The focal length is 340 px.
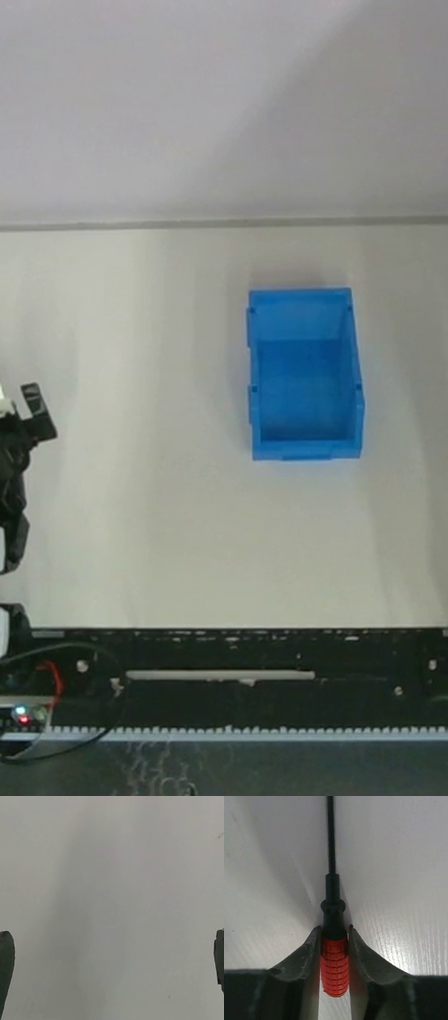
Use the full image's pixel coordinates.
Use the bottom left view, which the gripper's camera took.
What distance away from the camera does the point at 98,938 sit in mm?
252

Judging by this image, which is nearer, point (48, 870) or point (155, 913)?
point (155, 913)

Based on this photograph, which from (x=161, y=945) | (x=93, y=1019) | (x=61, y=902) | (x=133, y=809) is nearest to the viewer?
(x=93, y=1019)

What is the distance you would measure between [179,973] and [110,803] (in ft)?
0.58

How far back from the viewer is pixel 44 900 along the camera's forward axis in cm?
27.1

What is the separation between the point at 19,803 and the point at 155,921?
0.600 feet

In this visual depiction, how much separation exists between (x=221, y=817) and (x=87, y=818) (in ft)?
0.40

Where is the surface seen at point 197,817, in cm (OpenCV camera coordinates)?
(7.8, -8.3, 30.9)

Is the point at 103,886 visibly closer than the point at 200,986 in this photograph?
No

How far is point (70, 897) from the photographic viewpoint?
0.890ft

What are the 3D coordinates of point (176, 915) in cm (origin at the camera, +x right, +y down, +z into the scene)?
(4.8, 0.6, 25.8)

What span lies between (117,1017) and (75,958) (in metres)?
0.05

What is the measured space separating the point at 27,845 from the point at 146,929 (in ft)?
0.43

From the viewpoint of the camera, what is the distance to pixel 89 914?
263 millimetres

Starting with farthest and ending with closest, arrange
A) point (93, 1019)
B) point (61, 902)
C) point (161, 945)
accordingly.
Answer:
point (61, 902) → point (161, 945) → point (93, 1019)

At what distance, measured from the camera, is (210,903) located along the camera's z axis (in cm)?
26.2

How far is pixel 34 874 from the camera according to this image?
0.29 metres

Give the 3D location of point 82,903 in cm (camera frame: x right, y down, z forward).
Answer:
(-2.3, -0.4, 26.8)

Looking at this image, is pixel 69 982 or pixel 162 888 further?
pixel 162 888

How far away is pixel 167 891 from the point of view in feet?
0.89

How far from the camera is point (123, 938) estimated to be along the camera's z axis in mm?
250

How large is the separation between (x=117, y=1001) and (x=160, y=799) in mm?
196

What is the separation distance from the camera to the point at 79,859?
292mm
